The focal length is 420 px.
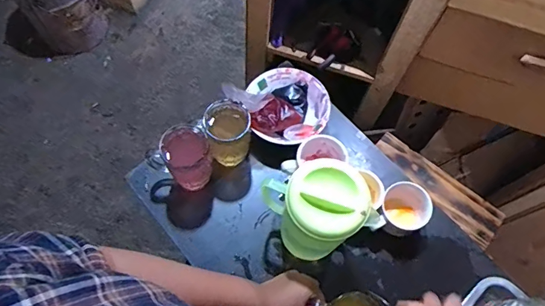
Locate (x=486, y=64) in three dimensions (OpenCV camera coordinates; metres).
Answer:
(0.399, -0.165, 0.790)

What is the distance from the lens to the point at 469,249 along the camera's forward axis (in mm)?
732

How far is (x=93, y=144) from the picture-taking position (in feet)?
5.287

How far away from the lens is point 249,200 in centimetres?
75.1

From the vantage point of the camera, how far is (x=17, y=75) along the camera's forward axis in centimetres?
172.3

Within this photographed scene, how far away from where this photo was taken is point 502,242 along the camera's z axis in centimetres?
110.9

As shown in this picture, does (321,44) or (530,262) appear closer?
(321,44)

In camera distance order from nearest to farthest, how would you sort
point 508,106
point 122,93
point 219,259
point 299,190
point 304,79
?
1. point 299,190
2. point 219,259
3. point 304,79
4. point 508,106
5. point 122,93

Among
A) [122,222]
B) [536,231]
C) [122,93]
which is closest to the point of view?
[536,231]

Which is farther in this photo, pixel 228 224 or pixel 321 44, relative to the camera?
pixel 321 44

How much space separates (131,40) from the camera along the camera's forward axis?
5.798 feet

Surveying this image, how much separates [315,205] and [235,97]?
0.782 feet

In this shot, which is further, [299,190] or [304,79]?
[304,79]

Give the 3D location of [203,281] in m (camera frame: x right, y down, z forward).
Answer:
(-0.089, 0.165, 0.546)

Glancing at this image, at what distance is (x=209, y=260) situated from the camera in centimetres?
71.3

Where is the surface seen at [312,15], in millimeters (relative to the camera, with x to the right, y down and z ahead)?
(88, -304, 933)

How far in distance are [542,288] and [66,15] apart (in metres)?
1.729

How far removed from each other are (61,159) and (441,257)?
4.505ft

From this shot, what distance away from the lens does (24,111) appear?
1679 mm

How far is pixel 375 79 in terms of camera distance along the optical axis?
2.898ft

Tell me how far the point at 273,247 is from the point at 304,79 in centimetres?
31.6

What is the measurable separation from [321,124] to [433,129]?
15.75 inches

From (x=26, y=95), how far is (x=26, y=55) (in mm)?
189
